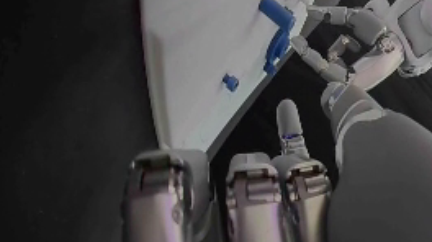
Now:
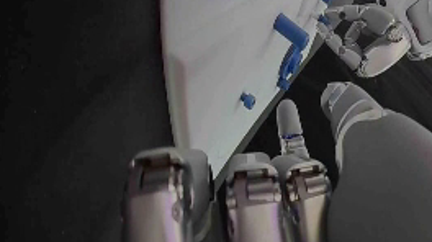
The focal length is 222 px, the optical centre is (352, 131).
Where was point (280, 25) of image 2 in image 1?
[266, 7]
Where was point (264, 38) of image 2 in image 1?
[248, 19]
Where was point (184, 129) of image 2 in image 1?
[163, 109]
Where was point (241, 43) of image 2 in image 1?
[223, 22]
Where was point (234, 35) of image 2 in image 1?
[216, 13]
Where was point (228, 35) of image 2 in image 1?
[209, 12]
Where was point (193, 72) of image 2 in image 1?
[172, 49]
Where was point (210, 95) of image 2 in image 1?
[190, 74]
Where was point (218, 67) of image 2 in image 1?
[199, 46]
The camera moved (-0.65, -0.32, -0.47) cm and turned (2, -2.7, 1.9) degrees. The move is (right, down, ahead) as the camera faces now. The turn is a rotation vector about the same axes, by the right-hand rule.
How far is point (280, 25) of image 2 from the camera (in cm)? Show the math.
In image 1: (266, 7)
Lens distortion: too large to triangulate
Depth by eye ≈ 21.2 cm
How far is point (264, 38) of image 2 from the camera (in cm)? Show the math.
In image 1: (248, 19)
Lens distortion: too large to triangulate
Depth by eye ≈ 20.6 cm
